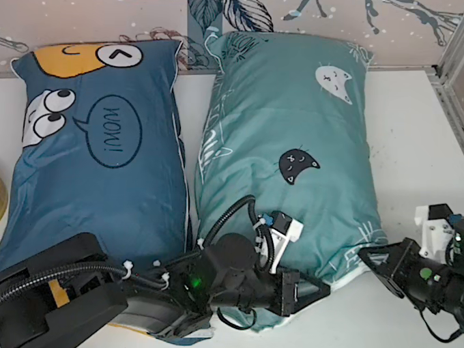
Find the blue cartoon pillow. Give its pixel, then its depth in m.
(97, 152), 0.901 m
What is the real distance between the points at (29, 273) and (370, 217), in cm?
58.9
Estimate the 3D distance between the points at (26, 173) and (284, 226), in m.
0.462
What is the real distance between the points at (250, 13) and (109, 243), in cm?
63.8
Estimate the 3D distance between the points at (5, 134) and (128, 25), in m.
0.378
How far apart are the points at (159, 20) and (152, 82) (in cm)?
20.6
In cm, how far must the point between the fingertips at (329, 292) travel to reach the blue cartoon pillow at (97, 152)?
45.5
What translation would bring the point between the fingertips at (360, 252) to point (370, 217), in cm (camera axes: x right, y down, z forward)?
4.1, -4.0, 7.0
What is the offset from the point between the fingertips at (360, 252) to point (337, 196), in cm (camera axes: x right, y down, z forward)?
-1.7, -7.8, 6.2
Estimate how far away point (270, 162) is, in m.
0.877
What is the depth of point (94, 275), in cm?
52.7
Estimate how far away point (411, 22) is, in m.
1.177
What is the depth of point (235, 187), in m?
0.878
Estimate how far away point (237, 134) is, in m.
0.932
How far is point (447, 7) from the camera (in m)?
1.138
